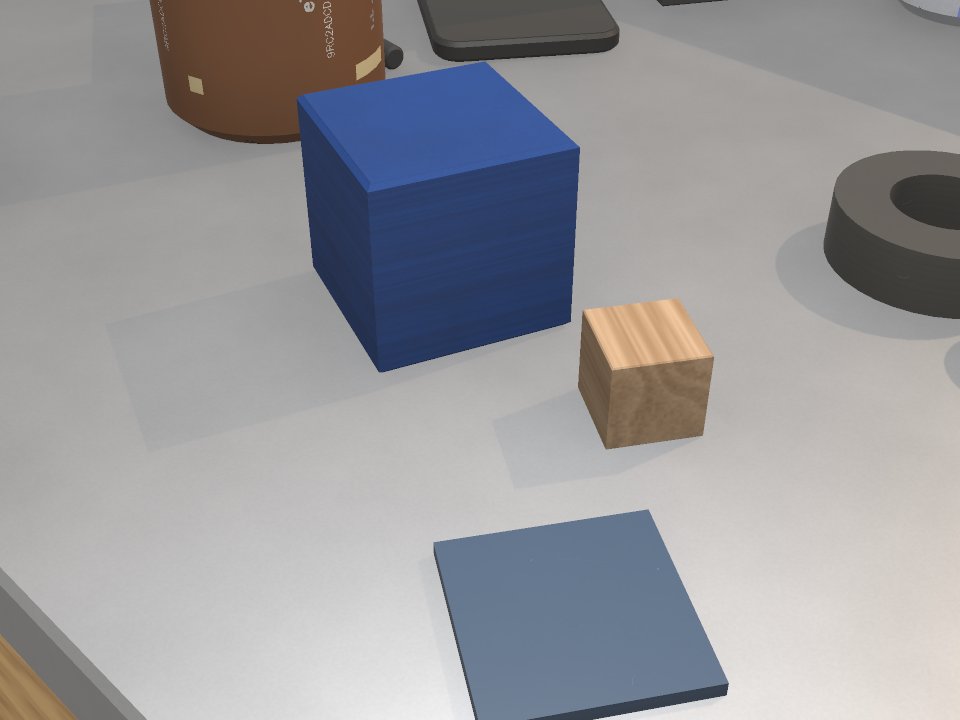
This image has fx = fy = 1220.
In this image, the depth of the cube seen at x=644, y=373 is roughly 278 millimeters.
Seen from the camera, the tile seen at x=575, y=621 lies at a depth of 244 millimeters.
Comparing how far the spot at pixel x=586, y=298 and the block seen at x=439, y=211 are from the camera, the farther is the spot at pixel x=586, y=298.
